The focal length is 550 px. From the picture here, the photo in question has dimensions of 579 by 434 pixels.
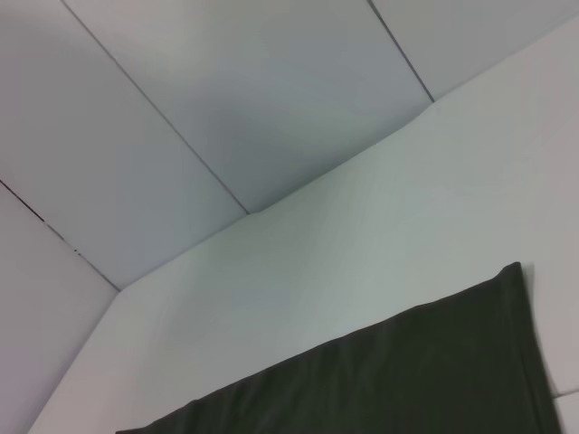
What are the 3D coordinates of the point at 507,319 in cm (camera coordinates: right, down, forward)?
(16.6, 7.8, 43.3)

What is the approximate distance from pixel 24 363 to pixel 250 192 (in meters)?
0.532

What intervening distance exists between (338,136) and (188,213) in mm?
350

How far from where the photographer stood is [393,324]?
520 millimetres

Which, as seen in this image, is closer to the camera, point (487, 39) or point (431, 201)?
point (431, 201)

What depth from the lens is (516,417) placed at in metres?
0.363

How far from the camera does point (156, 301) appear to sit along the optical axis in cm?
103.5

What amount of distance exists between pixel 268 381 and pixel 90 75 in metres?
0.643

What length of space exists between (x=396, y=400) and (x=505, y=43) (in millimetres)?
591

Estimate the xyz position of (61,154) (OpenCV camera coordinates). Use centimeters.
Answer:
(-44.5, -12.6, 105.8)

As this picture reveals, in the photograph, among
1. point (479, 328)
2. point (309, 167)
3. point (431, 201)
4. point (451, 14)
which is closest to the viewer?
point (479, 328)

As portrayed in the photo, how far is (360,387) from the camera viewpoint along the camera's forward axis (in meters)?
0.483

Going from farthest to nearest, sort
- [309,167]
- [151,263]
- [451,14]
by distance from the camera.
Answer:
[151,263] > [309,167] > [451,14]

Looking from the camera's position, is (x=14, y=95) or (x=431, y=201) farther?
(x=14, y=95)

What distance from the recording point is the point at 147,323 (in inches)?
38.26

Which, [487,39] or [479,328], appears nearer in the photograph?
[479,328]

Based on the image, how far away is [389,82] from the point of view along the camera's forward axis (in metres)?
0.864

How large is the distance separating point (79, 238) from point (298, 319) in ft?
2.342

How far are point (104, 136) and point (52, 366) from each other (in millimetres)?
459

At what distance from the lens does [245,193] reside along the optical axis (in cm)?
103.1

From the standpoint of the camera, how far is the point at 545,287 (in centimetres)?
43.4

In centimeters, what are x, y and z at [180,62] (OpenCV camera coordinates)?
(-18.7, -25.8, 90.3)

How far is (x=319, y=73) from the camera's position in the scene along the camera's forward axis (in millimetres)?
872
